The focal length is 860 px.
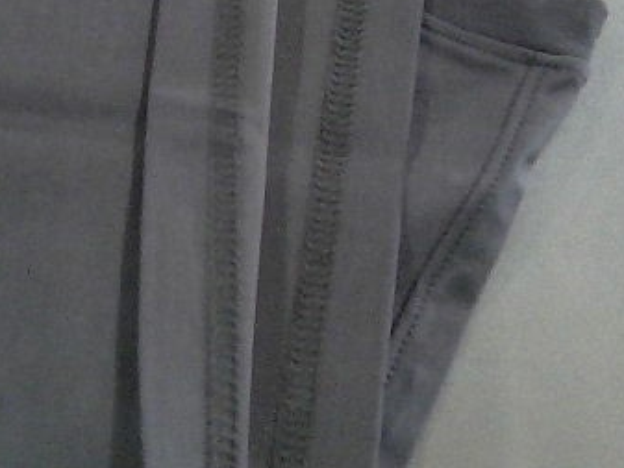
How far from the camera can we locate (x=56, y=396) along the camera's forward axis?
0.18 m

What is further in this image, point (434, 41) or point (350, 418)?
point (434, 41)

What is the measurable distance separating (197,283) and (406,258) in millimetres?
49

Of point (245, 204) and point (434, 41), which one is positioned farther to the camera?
point (434, 41)

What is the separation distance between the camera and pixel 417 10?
0.21m

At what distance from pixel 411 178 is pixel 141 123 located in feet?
0.21

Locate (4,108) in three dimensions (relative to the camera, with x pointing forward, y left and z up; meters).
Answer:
(0.188, 0.069, 0.028)

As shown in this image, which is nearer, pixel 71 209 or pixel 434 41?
pixel 71 209

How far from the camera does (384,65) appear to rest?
209mm

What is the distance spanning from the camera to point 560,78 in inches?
8.59

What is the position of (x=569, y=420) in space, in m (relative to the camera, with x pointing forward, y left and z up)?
(0.201, -0.058, -0.042)

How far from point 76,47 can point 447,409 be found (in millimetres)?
118

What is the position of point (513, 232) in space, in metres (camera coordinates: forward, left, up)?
(0.210, -0.049, 0.001)

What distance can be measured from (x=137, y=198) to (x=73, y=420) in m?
0.05

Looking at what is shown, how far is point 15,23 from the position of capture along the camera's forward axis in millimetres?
194

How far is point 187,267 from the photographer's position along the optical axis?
18.8 centimetres

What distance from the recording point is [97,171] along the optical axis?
18.9cm

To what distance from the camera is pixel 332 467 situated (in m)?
0.18

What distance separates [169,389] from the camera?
181mm

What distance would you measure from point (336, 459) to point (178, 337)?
4.2 centimetres

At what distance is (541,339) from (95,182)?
0.357 feet
